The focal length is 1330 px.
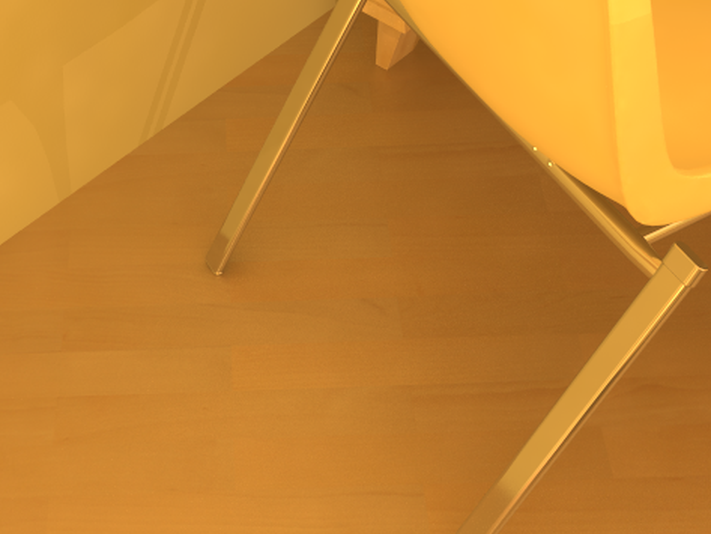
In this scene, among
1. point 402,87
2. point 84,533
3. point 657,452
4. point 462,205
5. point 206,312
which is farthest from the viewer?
point 402,87

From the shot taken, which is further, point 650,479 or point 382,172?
point 382,172

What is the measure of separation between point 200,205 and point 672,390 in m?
0.61

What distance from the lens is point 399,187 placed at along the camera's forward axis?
1.73 m

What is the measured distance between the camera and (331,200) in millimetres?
1705

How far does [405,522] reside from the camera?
1402mm

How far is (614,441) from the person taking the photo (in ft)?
4.86

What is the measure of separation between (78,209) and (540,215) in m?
0.58

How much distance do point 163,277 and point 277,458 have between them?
0.29 m

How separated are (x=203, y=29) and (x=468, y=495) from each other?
2.33 ft

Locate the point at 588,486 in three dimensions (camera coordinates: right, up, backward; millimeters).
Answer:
(243, -231, -1441)

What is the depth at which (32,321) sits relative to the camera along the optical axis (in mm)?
1556

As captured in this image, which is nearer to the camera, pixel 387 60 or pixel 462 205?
pixel 462 205

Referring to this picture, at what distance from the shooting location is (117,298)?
1.58m

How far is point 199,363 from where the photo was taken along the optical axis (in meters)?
1.53

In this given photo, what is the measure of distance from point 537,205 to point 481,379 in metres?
0.29

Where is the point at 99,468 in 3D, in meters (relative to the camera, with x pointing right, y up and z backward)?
(-0.28, -0.22, -1.43)

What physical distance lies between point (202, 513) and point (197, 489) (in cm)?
3

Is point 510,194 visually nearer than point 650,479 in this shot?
No

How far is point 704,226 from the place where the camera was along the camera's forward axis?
170 cm

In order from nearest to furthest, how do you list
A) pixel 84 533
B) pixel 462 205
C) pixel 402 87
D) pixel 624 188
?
pixel 624 188, pixel 84 533, pixel 462 205, pixel 402 87

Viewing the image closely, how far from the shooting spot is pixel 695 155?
1174 millimetres

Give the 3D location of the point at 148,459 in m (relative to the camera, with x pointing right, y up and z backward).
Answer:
(-0.23, -0.21, -1.44)
